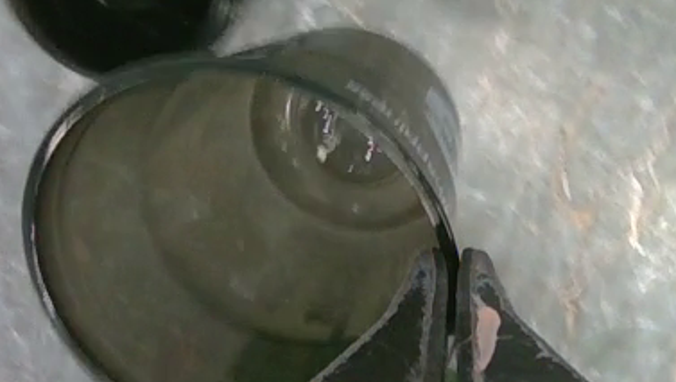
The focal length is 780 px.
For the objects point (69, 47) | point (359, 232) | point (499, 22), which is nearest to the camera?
point (359, 232)

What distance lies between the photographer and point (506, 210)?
37.8 cm

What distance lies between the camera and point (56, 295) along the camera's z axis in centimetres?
17.4

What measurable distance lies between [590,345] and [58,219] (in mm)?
296

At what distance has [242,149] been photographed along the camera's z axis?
21.7 cm

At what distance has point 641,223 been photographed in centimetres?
35.8

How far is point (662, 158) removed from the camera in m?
0.343

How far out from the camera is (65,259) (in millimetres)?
179

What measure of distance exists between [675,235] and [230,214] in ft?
0.775

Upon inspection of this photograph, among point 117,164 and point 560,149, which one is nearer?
point 117,164

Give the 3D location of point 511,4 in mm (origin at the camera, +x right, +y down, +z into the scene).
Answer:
(78, -84, 340)

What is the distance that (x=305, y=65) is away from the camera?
0.520 feet

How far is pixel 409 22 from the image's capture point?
0.358 metres

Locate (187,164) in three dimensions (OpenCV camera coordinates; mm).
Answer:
(-37, -7, 206)

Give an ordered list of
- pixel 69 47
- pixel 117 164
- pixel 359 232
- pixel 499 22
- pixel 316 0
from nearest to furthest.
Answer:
pixel 117 164
pixel 359 232
pixel 69 47
pixel 499 22
pixel 316 0

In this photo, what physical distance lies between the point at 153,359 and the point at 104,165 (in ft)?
0.147

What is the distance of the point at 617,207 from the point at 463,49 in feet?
0.348

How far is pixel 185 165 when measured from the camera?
0.205 metres

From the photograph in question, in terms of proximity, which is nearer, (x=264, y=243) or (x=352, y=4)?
(x=264, y=243)

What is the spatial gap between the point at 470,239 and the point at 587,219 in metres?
0.060

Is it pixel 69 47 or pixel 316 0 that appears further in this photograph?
pixel 316 0

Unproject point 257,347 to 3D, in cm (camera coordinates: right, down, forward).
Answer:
(-1.9, 3.8, 19.4)

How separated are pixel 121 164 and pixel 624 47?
23.4 centimetres
